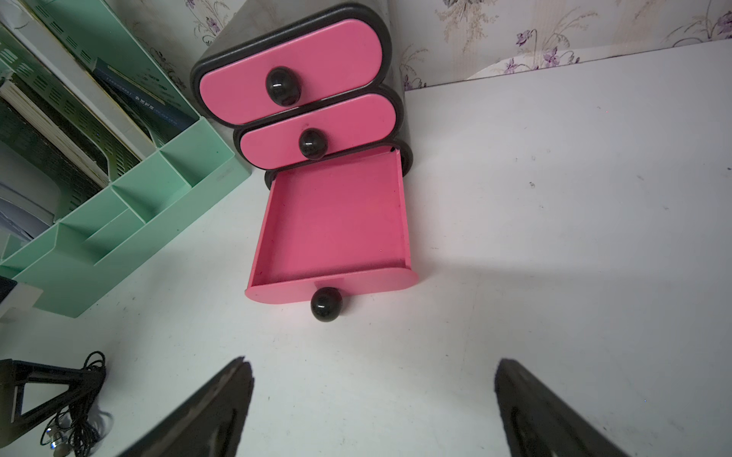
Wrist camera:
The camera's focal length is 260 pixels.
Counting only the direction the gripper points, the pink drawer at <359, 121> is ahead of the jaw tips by 22 centimetres.
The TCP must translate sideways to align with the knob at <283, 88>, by 8 centimetres left.
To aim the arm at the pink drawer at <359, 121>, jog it 1 centimetre left and 6 centimetres up.
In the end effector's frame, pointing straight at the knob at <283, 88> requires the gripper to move up.
